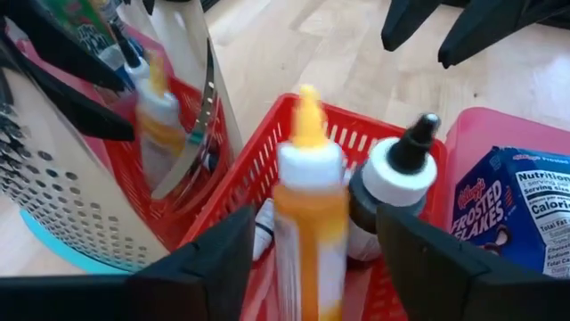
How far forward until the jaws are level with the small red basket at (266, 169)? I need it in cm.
Approx. 8.8 centimeters.
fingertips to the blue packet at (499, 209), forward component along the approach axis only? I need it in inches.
Approx. 1.5 inches.
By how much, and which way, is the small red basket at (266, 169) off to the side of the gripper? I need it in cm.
2.5 centimeters left.
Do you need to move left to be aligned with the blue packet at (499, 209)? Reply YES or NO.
NO.
